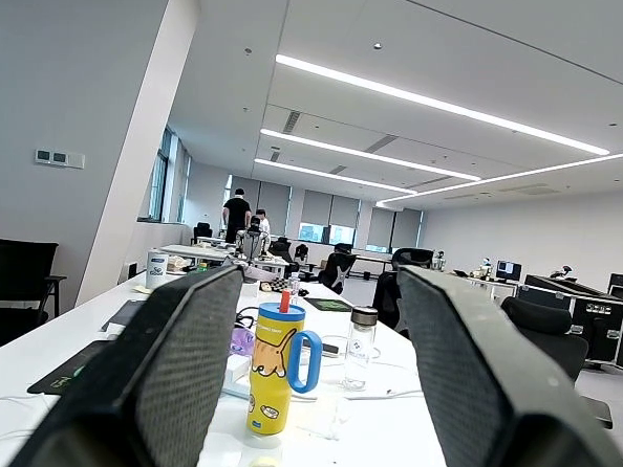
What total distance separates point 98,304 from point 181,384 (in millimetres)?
1264

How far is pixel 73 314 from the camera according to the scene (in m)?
0.96

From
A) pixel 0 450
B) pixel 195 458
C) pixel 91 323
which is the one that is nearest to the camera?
pixel 195 458

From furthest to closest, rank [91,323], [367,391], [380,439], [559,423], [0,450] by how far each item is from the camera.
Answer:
[91,323], [367,391], [380,439], [0,450], [559,423]

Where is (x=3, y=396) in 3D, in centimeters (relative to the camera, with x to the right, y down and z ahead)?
(-51.0, 27.0, 51.1)

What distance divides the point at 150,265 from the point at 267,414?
111.7 centimetres

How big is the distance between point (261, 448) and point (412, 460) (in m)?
0.24

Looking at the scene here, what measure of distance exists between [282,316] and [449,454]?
460 millimetres

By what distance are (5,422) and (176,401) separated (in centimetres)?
62.6

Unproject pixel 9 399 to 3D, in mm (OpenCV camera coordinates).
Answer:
(-495, 273, 506)

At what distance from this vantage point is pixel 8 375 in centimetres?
57.7

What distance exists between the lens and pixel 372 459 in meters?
0.48

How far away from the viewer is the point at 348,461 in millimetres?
470

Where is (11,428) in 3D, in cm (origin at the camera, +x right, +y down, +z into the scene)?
(-43.2, 28.1, 43.8)

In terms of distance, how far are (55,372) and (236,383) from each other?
355mm

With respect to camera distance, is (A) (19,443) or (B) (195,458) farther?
(A) (19,443)

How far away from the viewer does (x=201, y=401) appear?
0.07 metres

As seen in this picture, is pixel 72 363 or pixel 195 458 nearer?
pixel 195 458

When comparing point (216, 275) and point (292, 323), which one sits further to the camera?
point (292, 323)

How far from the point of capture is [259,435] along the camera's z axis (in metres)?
0.51

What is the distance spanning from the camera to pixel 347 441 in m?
0.52

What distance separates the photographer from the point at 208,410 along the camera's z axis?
2.86 inches

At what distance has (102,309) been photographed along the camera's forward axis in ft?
3.42
